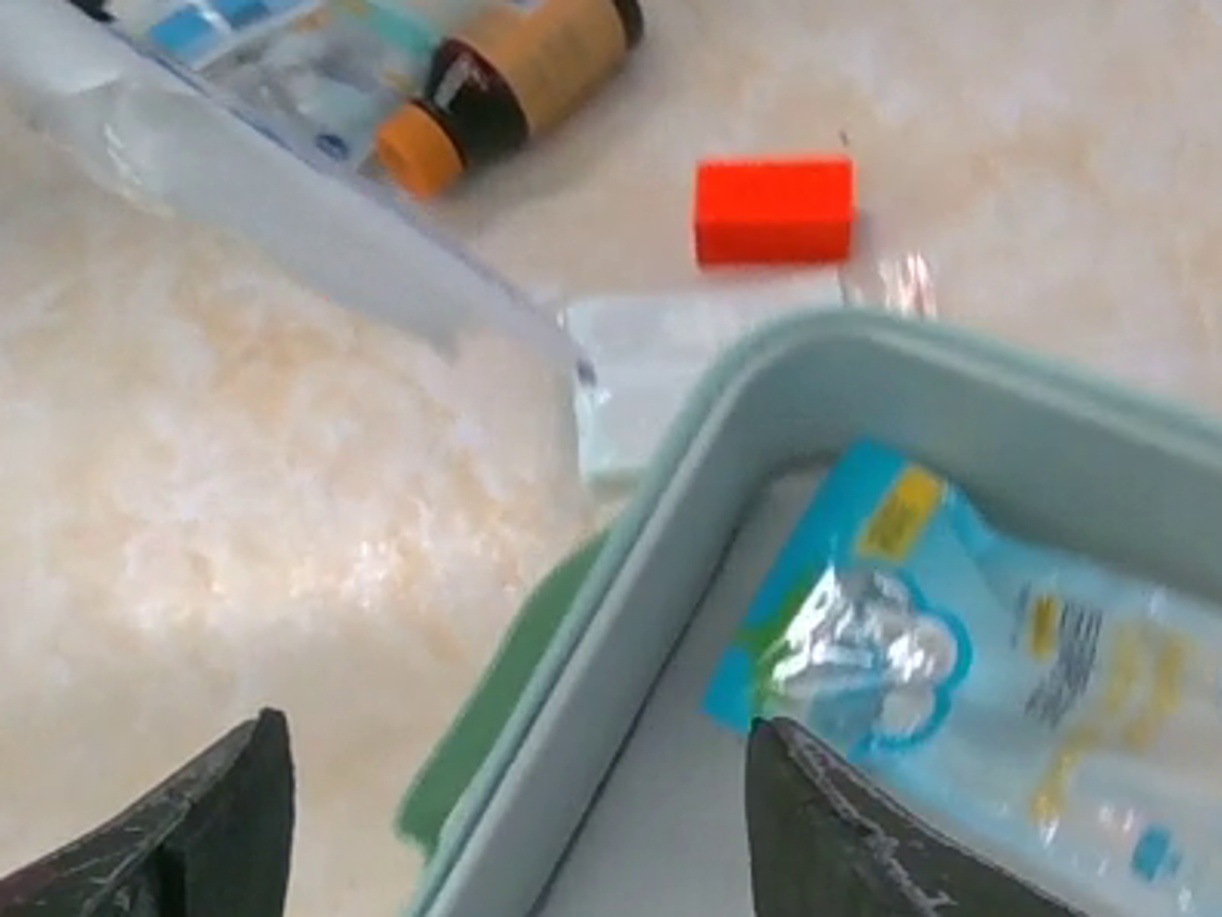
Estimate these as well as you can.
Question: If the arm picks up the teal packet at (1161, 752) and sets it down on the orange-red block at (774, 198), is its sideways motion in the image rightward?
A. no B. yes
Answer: A

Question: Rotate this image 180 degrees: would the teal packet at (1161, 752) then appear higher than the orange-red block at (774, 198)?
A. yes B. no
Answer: A

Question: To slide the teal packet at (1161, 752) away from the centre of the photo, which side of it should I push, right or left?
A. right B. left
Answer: B

